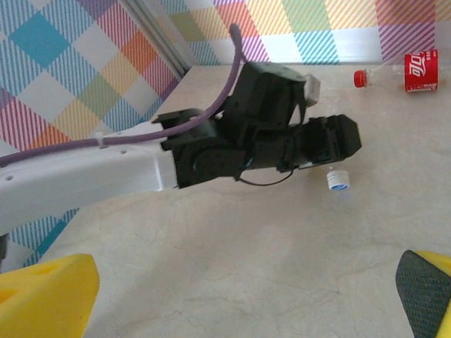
<question>Which way to the white cap at pixel (337, 178) from the tool tip, left or right?
(A) right
(B) left</question>
<answer>(A) right</answer>
<question>I need the approach-axis distance from the fingertips to the white cap at pixel (337, 178).
(A) 22.6 centimeters
(B) 31.7 centimeters
(C) 11.5 centimeters
(D) 16.1 centimeters</question>
<answer>(B) 31.7 centimeters</answer>
